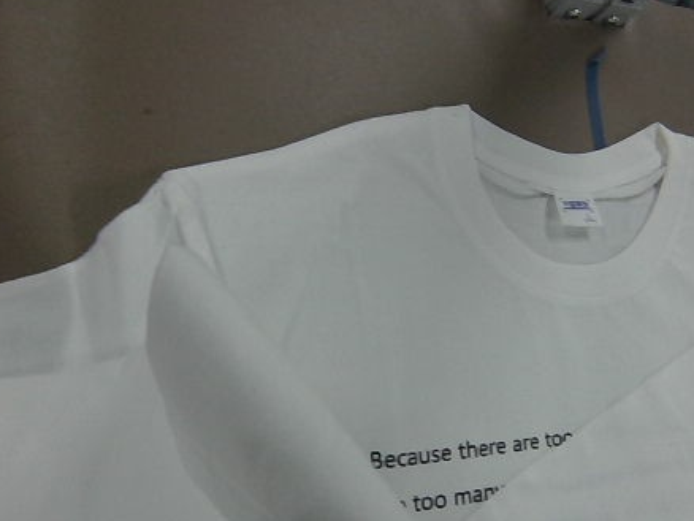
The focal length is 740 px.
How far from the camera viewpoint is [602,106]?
0.48m

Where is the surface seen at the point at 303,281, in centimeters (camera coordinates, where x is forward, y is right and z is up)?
(37.0, -2.2, -1.0)

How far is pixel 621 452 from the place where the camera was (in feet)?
1.35

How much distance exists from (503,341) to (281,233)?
136mm

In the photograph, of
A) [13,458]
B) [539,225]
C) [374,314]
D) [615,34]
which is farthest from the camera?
[615,34]

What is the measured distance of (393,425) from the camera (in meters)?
0.37

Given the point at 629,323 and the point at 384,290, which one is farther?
the point at 629,323

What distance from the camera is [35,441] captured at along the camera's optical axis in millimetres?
309

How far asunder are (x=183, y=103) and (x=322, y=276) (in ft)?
0.36

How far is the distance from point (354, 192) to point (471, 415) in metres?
0.13

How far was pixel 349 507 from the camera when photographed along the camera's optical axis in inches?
7.57

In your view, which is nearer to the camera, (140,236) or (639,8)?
(140,236)

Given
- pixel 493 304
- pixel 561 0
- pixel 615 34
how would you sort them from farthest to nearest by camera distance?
pixel 615 34 > pixel 561 0 > pixel 493 304

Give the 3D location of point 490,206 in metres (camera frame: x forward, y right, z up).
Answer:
(0.423, 0.083, 0.031)

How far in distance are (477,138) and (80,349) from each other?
245mm

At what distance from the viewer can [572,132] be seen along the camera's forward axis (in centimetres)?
46.4

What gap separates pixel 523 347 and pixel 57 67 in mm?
274

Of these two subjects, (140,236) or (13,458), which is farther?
(140,236)

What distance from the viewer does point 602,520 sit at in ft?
1.29

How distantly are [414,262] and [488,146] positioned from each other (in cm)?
9.1

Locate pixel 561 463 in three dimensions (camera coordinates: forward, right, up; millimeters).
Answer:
(394, 118, -112)

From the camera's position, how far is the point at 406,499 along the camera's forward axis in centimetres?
35.7

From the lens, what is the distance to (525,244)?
16.79 inches
